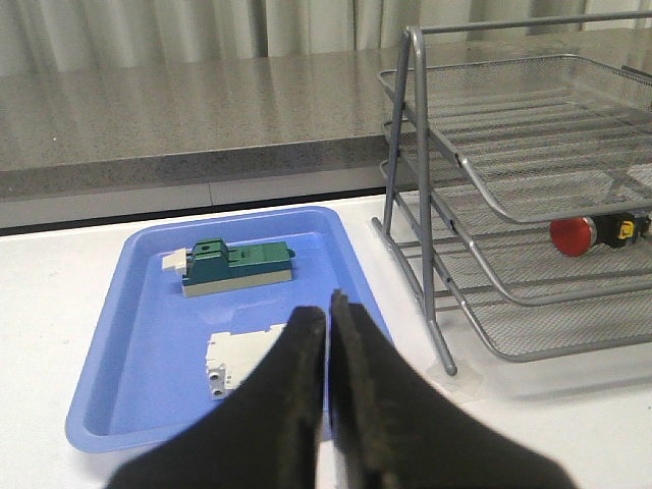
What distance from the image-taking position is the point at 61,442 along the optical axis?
0.397 meters

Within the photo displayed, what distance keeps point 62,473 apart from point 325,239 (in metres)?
0.359

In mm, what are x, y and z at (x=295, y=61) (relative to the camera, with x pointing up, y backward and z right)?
(371, -1159, -72)

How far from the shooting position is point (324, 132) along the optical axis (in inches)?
28.24

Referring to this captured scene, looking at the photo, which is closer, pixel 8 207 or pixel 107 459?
pixel 107 459

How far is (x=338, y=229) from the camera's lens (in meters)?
0.605

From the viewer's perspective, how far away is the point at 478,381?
1.408 feet

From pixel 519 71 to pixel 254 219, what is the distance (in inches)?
15.08

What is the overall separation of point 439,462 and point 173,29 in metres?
1.263

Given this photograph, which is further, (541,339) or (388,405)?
(541,339)

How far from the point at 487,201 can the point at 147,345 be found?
342 mm

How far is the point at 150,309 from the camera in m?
0.532

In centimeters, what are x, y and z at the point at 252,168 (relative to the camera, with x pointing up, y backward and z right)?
(7.4, -69.7, -10.4)

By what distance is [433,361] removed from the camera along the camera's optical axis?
452 mm

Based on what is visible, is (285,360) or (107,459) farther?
(107,459)

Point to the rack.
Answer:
(530, 204)

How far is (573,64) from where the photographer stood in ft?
2.055

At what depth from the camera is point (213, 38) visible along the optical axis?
3.976 ft
